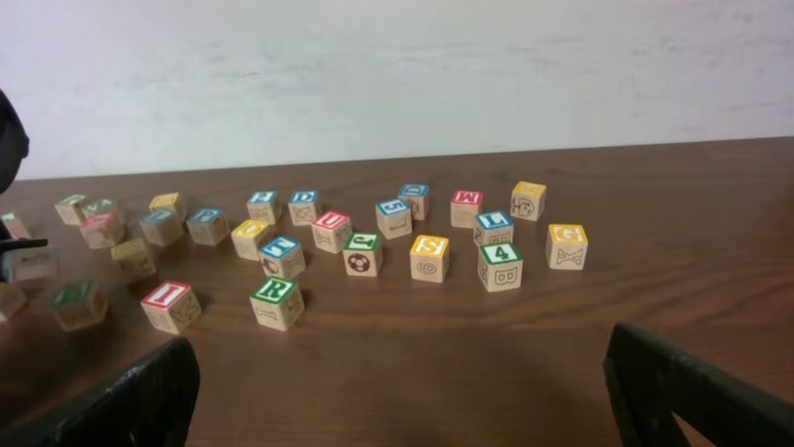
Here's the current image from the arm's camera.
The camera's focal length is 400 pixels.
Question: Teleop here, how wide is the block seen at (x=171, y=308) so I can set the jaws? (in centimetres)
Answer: about 4 centimetres

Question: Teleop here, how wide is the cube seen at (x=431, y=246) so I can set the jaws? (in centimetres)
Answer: about 3 centimetres

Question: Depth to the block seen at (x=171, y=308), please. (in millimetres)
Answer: about 327 millimetres

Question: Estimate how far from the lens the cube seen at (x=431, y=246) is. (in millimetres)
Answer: about 363 millimetres

